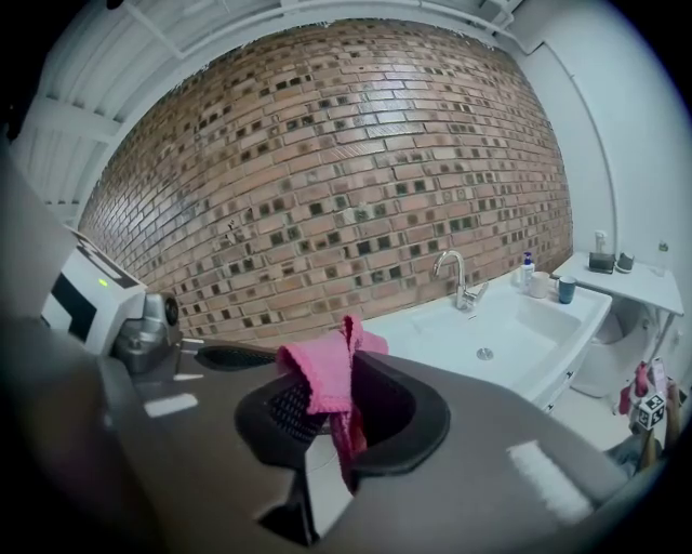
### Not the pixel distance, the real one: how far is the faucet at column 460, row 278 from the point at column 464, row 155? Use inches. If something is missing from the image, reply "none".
approx 20.5 inches

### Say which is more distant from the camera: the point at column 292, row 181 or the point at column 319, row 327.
The point at column 319, row 327.

